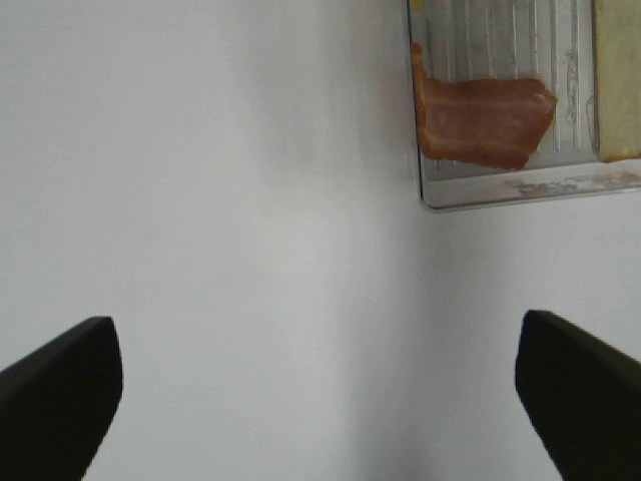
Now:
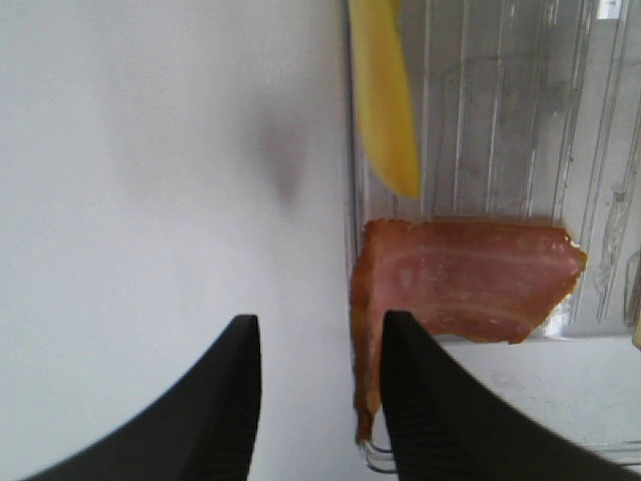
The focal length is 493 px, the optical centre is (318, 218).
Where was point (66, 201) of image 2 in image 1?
[233, 90]
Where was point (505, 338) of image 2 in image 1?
[512, 165]
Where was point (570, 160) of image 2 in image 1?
[536, 36]
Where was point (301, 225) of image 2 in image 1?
[374, 96]
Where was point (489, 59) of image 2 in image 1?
out of view
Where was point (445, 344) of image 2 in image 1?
[473, 178]
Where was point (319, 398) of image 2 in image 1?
[390, 229]
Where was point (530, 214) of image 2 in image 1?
[517, 74]
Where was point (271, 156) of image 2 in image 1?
[355, 50]
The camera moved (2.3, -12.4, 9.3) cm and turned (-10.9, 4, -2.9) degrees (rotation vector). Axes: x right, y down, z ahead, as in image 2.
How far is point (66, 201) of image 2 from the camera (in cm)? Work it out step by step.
Same point in image 1: (233, 90)
Lens distortion: small
Corrected for the turn = (233, 90) rotated by (10.9, -4, 2.9) degrees = (199, -25)
Disparity in y = -25 - 201 = -226 px
Pixels from centre = -25 - 218 = -243 px
Depth = (focal length × move down - pixels from centre × move ahead) / disparity = (493 × (-12.4) - (-243) × 9.3) / (-226) = (-6113.2 - (-2259.9)) / (-226) = -3853.3 / (-226) = 17.1 cm
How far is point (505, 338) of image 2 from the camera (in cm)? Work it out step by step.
Same point in image 1: (512, 165)
Lens distortion: small
Corrected for the turn = (512, 165) rotated by (10.9, -4, 2.9) degrees = (484, 79)
Disparity in y = 79 - 338 = -259 px
Pixels from centre = 79 - 218 = -139 px
Depth = (focal length × move down - pixels from centre × move ahead) / disparity = (493 × (-12.4) - (-139) × 9.3) / (-259) = (-6113.2 - (-1292.7)) / (-259) = -4820.5 / (-259) = 18.6 cm
